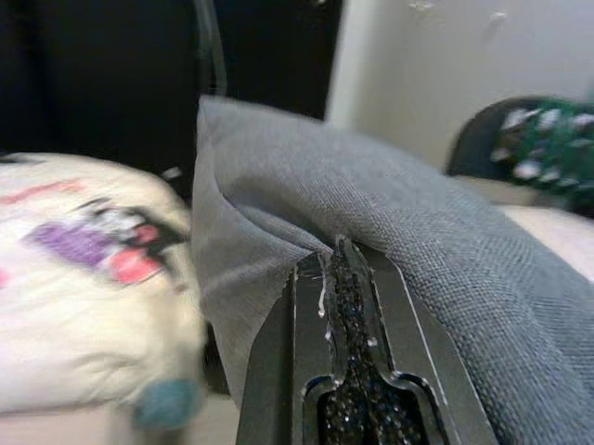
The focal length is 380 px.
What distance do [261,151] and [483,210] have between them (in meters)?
0.098

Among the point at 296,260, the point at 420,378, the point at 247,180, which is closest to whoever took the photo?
the point at 420,378

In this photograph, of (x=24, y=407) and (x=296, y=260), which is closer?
(x=296, y=260)

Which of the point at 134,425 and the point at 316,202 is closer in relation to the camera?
the point at 316,202

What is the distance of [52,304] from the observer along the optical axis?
46.9 cm

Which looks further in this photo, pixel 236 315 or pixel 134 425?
pixel 134 425

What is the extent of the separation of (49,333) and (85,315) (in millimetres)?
42

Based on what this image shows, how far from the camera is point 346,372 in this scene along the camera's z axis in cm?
6.4

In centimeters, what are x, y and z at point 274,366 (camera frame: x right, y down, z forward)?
(-0.5, 2.5, 6.5)

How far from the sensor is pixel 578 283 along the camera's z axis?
10.1 centimetres

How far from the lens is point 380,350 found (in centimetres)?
6.4

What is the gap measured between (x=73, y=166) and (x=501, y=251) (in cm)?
96.7

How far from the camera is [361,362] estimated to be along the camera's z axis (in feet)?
0.213

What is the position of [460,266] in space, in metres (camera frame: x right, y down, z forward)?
(0.037, 0.010, 0.087)

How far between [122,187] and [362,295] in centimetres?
84.5

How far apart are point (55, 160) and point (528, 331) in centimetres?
102.4

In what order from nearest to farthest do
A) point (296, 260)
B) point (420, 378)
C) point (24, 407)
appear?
point (420, 378) → point (296, 260) → point (24, 407)

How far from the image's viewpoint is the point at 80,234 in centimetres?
59.3

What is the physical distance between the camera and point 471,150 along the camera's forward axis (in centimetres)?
81.4

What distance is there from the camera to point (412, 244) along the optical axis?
0.310ft

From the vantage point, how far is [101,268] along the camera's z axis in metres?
0.539

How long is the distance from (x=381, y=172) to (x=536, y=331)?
2.80 inches

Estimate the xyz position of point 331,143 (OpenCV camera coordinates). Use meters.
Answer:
(0.013, -0.035, 0.161)
